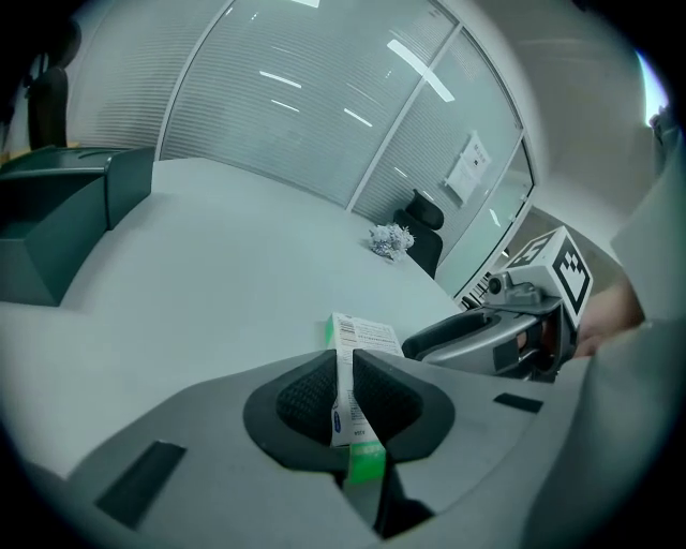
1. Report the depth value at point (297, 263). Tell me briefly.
Point (297, 263) lies at roughly 9.6 in from the camera.
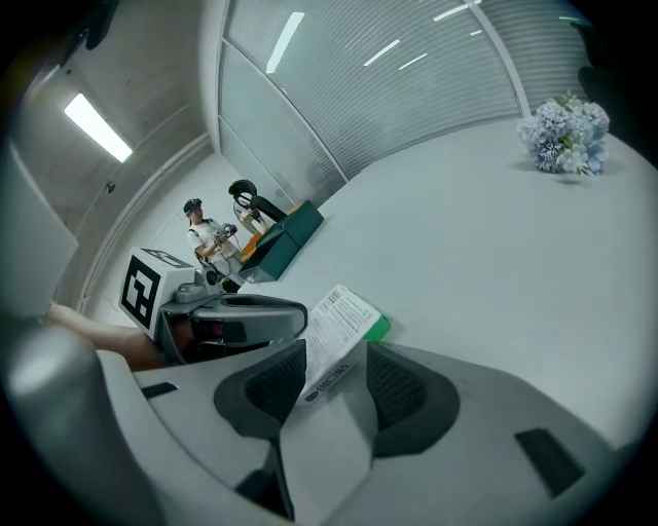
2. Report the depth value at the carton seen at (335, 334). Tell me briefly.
The carton seen at (335, 334) lies at roughly 5.0 in from the camera.
